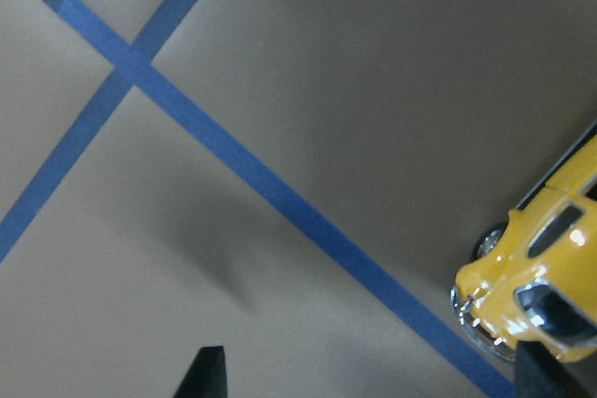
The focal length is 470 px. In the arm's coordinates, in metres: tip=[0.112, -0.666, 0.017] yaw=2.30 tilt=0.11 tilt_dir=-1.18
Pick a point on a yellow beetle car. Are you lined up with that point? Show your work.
Yellow beetle car: at (558, 277)
Spot straight below the gripper: (368, 332)
Gap right in the image: about 0.056 m
Gap up in the image: about 0.033 m
Image right, in the arm's axes = (cos(yaw), sin(yaw)) = (cos(2.30), sin(2.30)) = (-0.666, 0.746)
Image up, in the arm's axes = (-sin(yaw), cos(yaw)) = (-0.746, -0.666)
Move = gap right * image right + gap up * image up = 0.056 * (-0.666, 0.746) + 0.033 * (-0.746, -0.666) = (-0.062, 0.020) m
New position = tip + move = (0.112, -0.666) + (-0.062, 0.020) = (0.050, -0.646) m
Distance to move = sqrt((-0.062)^2 + 0.020^2) = 0.065 m
Lined up (within 0.02 m)? 0.065 >= 0.02, so no
